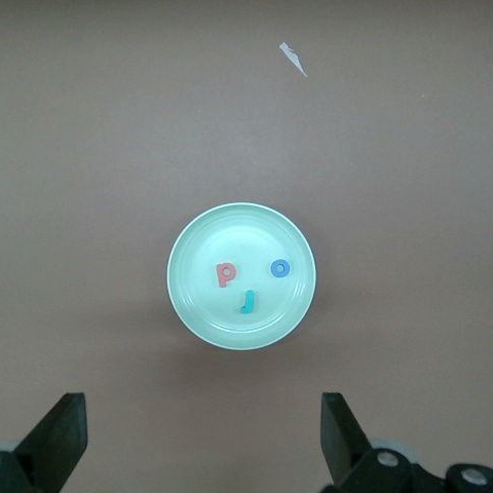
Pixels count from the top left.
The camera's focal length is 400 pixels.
Input: Is the pale mint-green round plate seen at (241, 247) to the gripper's left or to its right?
Output: right
Input: How far is it, along the gripper's heading, from the fingertips to the pale mint-green round plate seen at (241, 247)?
Output: 38.4 centimetres
